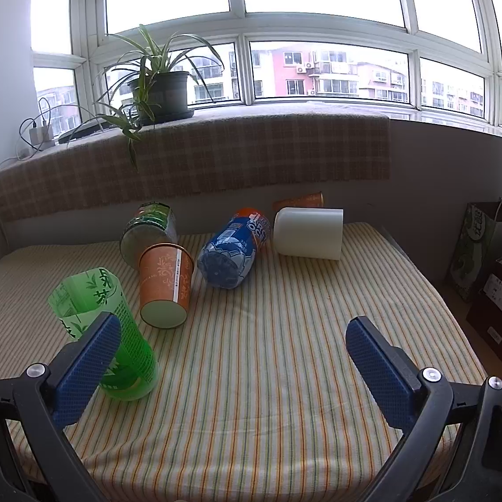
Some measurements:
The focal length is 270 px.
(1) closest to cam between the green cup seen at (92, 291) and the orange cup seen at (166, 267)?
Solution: the green cup
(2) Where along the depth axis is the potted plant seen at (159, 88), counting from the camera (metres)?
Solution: roughly 0.533 metres
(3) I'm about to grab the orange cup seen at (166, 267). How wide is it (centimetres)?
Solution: roughly 5.7 centimetres
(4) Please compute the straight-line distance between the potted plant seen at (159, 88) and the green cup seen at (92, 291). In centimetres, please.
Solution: roughly 49.4 centimetres
